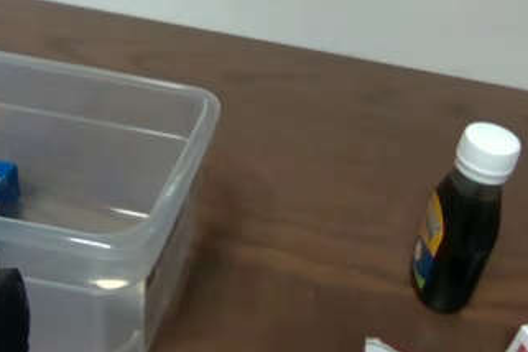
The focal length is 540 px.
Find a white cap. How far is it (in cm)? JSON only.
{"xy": [489, 147], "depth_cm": 27.0}
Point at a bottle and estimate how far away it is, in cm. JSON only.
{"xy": [461, 222], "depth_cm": 28.7}
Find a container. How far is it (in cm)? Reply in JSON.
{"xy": [102, 132], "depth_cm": 32.2}
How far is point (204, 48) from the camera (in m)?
0.59
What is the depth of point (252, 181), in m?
0.41
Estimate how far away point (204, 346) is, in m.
0.28
